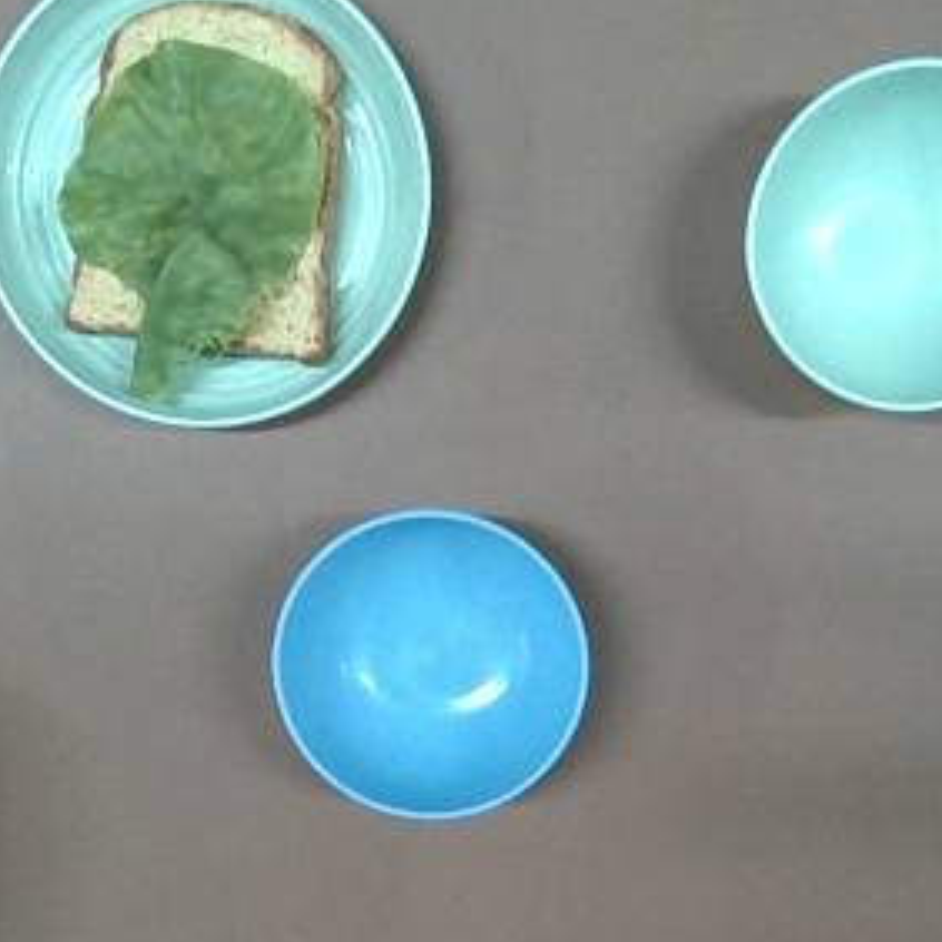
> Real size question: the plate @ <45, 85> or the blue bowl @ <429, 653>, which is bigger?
the plate
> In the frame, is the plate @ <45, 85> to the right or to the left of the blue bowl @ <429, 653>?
left
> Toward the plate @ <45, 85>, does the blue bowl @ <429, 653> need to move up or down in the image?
up
